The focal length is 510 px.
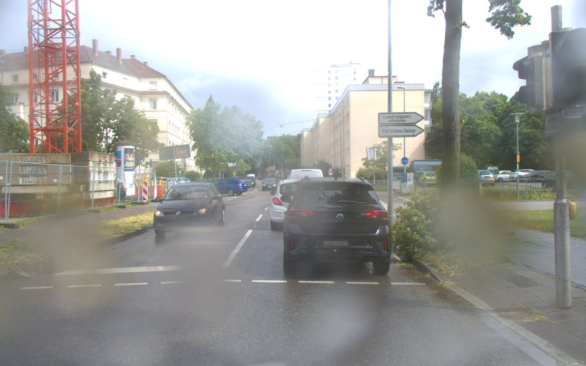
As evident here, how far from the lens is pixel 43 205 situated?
94.3 feet

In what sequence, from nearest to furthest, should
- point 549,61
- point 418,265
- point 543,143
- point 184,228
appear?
1. point 549,61
2. point 418,265
3. point 184,228
4. point 543,143

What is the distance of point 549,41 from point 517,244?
204 inches

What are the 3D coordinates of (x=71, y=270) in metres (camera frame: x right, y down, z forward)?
(-4.07, 1.53, 9.38)

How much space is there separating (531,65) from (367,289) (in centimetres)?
380

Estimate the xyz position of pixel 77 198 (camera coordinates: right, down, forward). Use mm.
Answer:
(-11306, 752, 26781)

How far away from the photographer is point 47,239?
40.0ft

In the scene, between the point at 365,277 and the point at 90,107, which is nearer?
the point at 365,277

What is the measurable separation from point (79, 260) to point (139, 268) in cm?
239

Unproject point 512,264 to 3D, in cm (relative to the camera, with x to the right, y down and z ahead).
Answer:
(357, 126, 825)

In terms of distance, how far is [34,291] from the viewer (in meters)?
7.61

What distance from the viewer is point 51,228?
15695 mm

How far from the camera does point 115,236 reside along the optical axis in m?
13.7

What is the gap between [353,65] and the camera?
51.3 ft

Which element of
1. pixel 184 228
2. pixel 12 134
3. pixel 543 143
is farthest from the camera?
pixel 543 143

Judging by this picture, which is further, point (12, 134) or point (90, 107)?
point (12, 134)

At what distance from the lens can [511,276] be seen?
7314 mm

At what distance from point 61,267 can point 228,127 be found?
5393cm

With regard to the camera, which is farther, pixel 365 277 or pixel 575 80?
pixel 365 277

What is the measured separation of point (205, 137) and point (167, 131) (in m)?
14.9

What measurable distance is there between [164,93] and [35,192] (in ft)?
169

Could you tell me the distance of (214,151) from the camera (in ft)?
210

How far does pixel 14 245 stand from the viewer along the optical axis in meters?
11.0
